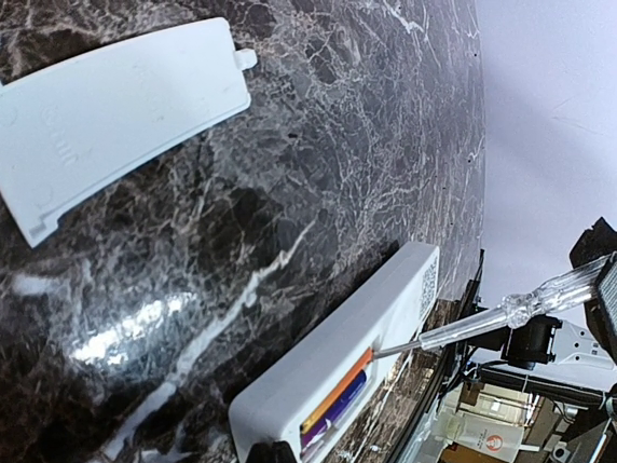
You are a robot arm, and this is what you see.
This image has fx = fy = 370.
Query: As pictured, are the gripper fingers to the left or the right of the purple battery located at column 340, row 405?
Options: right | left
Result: left
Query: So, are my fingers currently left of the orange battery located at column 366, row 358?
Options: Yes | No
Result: Yes
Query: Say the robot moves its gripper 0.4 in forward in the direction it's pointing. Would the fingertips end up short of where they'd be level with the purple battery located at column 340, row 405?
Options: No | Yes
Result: Yes
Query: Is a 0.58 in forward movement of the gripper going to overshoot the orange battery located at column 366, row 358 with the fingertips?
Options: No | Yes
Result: No
